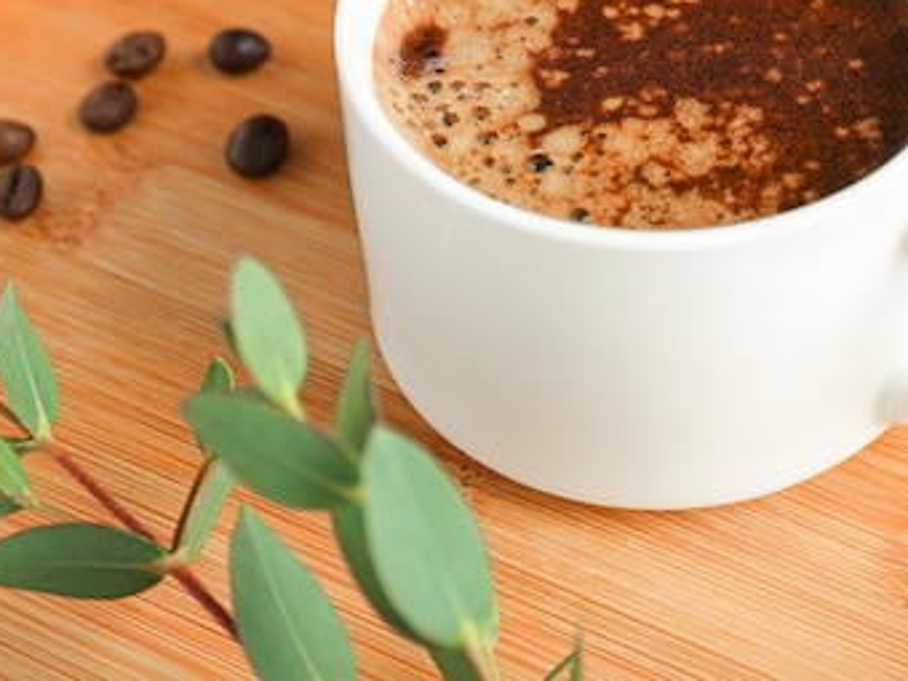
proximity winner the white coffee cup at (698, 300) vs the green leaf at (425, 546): the green leaf
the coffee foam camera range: 468 mm
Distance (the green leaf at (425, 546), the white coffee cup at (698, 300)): 83 mm
